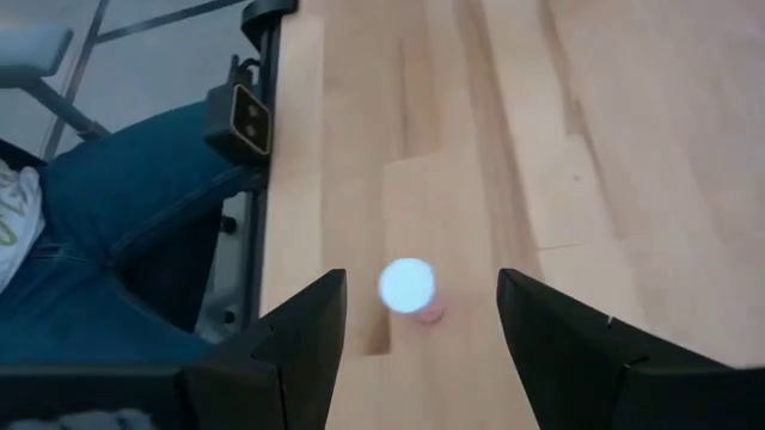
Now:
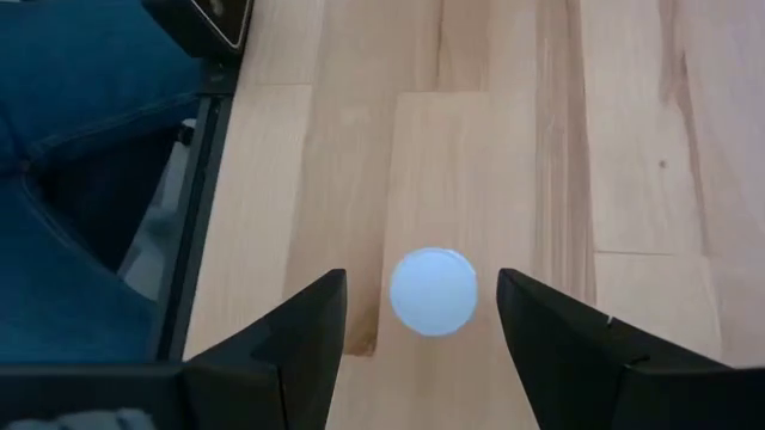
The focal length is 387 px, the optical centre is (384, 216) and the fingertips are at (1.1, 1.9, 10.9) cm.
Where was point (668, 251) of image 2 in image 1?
[591, 240]
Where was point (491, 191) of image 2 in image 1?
[456, 219]
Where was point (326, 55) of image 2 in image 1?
[328, 148]
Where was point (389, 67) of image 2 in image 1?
[373, 148]
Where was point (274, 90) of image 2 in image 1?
[295, 178]
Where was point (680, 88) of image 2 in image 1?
[580, 125]
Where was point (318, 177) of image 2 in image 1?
[333, 234]
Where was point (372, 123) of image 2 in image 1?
[366, 189]
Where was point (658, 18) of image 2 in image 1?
[555, 78]
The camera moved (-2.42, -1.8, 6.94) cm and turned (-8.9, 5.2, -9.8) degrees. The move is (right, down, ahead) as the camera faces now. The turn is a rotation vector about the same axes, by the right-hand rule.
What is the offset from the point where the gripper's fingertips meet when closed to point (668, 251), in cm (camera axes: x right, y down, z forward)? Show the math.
Match in image 1: (591, 240)
Lens distortion: small
Without the rotation = (591, 240) rotated by (8.9, -5.2, 9.8) degrees = (545, 211)
Disparity in x = 545 − 668 = -123 px
Pixels from centre = 545 − 384 = 161 px
Depth = (focal length × move right − pixels from centre × move ahead) / disparity = (387 × (-2.42) − 161 × 6.94) / (-123) = (-936.54 − 1117.34) / (-123) = -2053.88 / (-123) = 16.7 cm
Right of the camera = (x − centre x) × depth / focal length = (668 − 384) × 16.7 / 387 = 12.3 cm
Down from the camera = (y − centre y) × depth / focal length = (251 − 216) × 16.7 / 387 = 1.5 cm
Offset = (right, down, depth) − fingertips = (12.3, 1.5, 16.7) − (1.1, 1.9, 10.9) = (11.2, -0.4, 5.8) cm
Would the fingertips close on that exact spot? no
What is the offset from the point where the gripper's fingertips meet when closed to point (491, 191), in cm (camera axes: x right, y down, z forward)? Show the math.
Match in image 1: (456, 219)
Lens distortion: small
Without the rotation = (456, 219) rotated by (8.9, -5.2, 9.8) degrees = (424, 168)
Disparity in x = 424 − 491 = -67 px
Pixels from centre = 424 − 384 = 40 px
Depth = (focal length × move right − pixels from centre × move ahead) / disparity = (387 × (-2.42) − 40 × 6.94) / (-67) = (-936.54 − 277.6) / (-67) = -1214.14 / (-67) = 18.1 cm
Right of the camera = (x − centre x) × depth / focal length = (491 − 384) × 18.1 / 387 = 5.0 cm
Down from the camera = (y − centre y) × depth / focal length = (191 − 216) × 18.1 / 387 = -1.2 cm
Offset = (right, down, depth) − fingertips = (5.0, -1.2, 18.1) − (1.1, 1.9, 10.9) = (3.9, -3.1, 7.2) cm
Would the fingertips close on that exact spot? no
